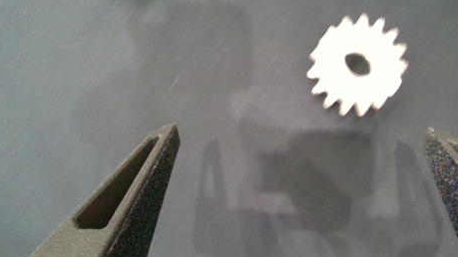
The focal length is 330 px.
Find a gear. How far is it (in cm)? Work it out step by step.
Location: (359, 67)
Edge pixels: (326, 108), (382, 32)
Apparent size = √((382 − 326)² + (108 − 32)²) = 94 px
Real size ≈ 4.4 cm
Depth = focal length × real size ÷ apparent size = 330 × 4.4 ÷ 94 = 15.4 cm
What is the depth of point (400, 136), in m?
0.171
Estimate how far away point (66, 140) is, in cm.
18.1
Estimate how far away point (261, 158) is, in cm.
17.5
